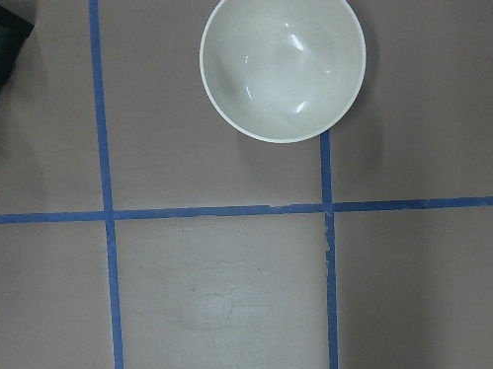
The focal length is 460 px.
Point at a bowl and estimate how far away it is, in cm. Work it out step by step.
Position in the image: (283, 61)
Opposite edges: (201, 71), (364, 71)
Apparent span = 364 - 201 = 163 px
Real span ~ 15.7 cm
Distance from the camera = focal length * real span / apparent span = 460 * 15.7 / 163 = 44.3 cm
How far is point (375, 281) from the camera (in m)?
0.494
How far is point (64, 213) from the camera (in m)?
0.497
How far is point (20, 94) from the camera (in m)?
0.486
